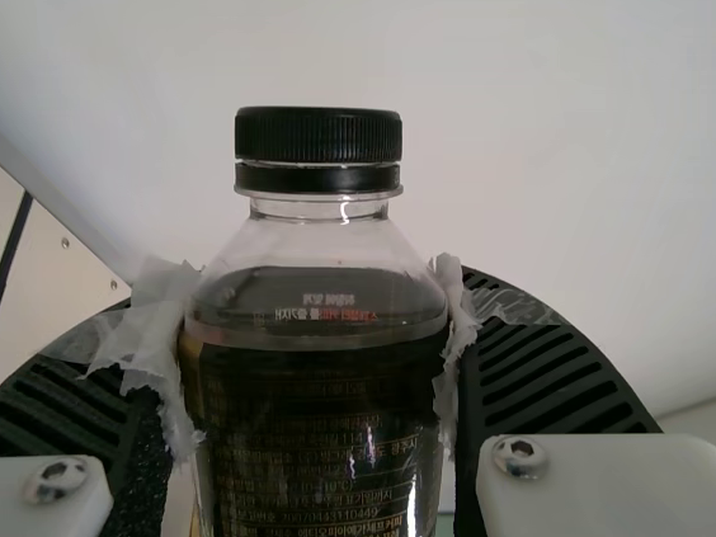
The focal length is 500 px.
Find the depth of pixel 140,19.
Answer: 41.8 cm
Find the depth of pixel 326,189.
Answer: 9.8 cm
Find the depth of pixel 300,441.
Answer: 9.0 cm
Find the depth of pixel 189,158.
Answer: 57.4 cm
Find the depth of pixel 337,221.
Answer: 10.2 cm
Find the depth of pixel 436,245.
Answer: 69.1 cm
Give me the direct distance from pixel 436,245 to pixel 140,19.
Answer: 44.0 cm
